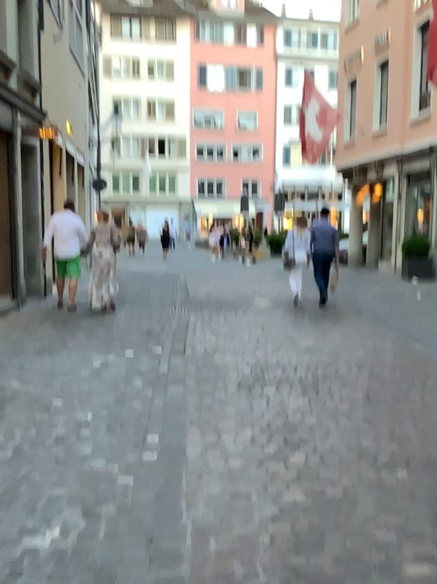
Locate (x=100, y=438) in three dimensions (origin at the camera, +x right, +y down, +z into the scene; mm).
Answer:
(-729, 904, 4681)

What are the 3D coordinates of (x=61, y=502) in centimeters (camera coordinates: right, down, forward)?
(-76, 102, 367)

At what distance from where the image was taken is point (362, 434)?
4.28m

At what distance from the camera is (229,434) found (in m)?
4.46

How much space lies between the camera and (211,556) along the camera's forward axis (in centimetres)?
303

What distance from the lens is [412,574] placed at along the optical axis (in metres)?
2.87

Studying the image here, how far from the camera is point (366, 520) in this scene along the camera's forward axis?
10.8 ft

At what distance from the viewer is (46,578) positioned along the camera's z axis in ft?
9.33

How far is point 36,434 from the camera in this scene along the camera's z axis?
4786 millimetres

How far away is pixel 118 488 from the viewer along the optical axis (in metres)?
3.88

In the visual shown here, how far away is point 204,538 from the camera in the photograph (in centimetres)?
317
